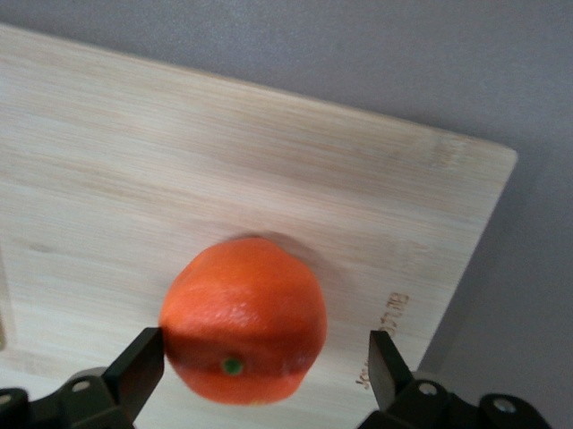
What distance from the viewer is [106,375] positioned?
114mm

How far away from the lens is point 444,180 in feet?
0.534

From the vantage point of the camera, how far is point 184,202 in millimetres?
175

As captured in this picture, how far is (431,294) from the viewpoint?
0.608ft

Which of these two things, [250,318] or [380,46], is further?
[380,46]

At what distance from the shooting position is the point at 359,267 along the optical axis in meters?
0.182

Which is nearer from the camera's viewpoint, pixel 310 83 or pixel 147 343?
pixel 147 343

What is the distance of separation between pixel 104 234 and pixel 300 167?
110 mm

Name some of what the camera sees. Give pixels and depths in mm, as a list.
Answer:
- orange [243, 319]: 135 mm

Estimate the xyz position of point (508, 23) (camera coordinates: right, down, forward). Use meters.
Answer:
(0.096, -0.085, 0.150)

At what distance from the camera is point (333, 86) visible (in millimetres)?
163

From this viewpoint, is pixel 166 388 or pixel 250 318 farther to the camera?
pixel 166 388

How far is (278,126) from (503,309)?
16.6 cm

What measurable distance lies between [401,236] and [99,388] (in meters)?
0.140

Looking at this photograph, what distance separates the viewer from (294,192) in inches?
6.68

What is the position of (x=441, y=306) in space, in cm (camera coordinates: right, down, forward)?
(8.3, 4.8, 18.7)

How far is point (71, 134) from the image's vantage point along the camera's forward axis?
166mm
